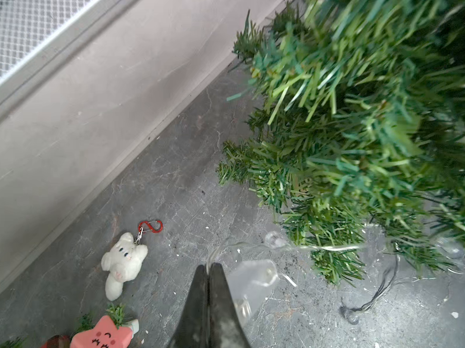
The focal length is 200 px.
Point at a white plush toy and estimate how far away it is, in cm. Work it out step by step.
Location: (124, 263)
Opposite edges: (104, 253), (134, 278)
Apparent size = sqrt((134 - 104)^2 + (278 - 253)^2) = 39 px
Real size ≈ 7.1 cm
Depth = focal length * real size / apparent size = 200 * 7.1 / 39 = 36.4 cm
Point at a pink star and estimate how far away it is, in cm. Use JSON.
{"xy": [102, 337], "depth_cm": 20.8}
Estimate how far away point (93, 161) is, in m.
0.429
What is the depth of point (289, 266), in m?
0.328
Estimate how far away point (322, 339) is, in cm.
29.0
